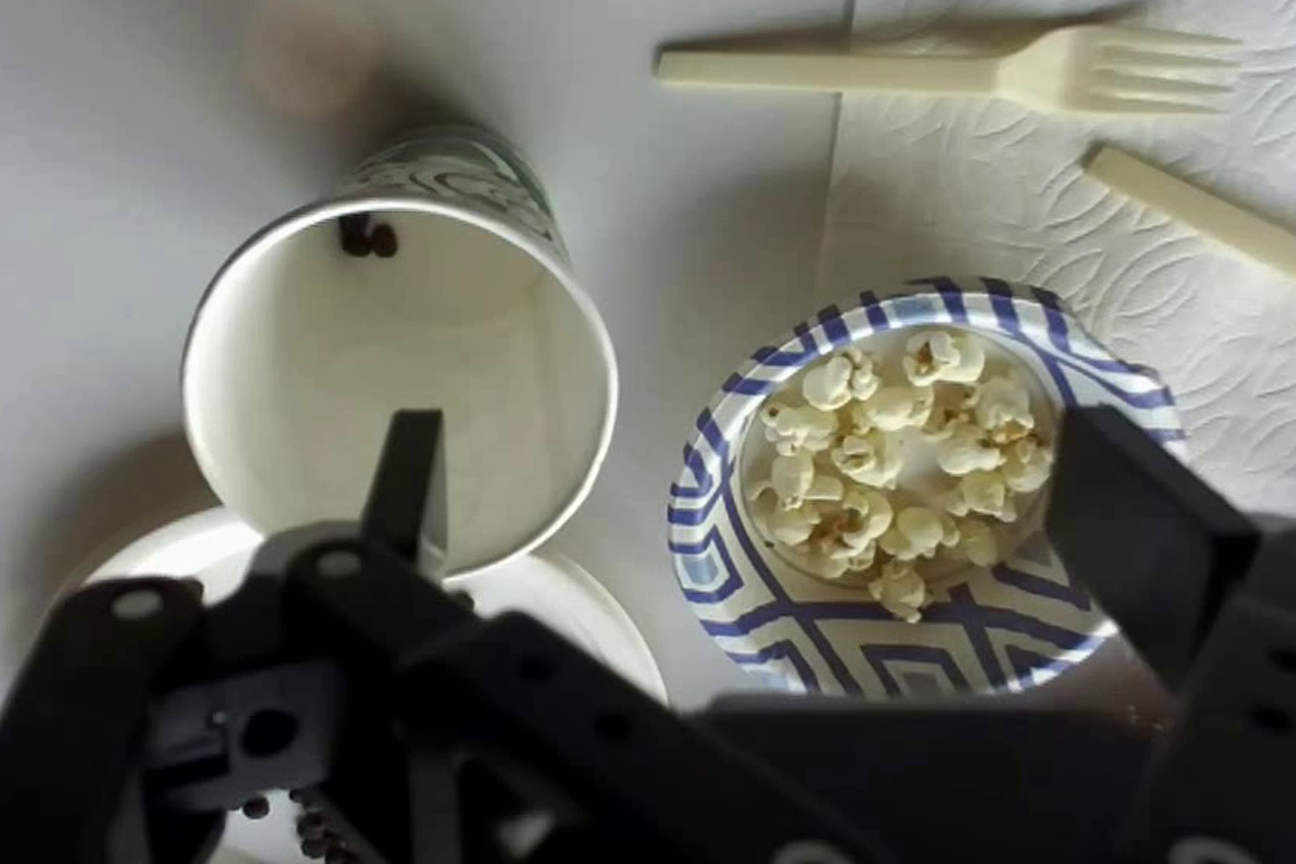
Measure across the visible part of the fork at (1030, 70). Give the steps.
Actual size ≈ 15.4 cm
Endpoints: (656, 70), (1236, 70)
Apparent size = 1236 - 656 = 580 px
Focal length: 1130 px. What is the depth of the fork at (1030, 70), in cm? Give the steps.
Depth = focal length × actual size / apparent size = 1130 × 15.4 / 580 = 30.0 cm
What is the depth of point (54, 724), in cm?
9.1
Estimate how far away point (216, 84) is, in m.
0.313
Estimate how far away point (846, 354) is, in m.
0.332
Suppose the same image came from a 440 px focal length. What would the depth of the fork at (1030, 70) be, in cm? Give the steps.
Depth = focal length × actual size / apparent size = 440 × 15.4 / 580 = 11.7 cm
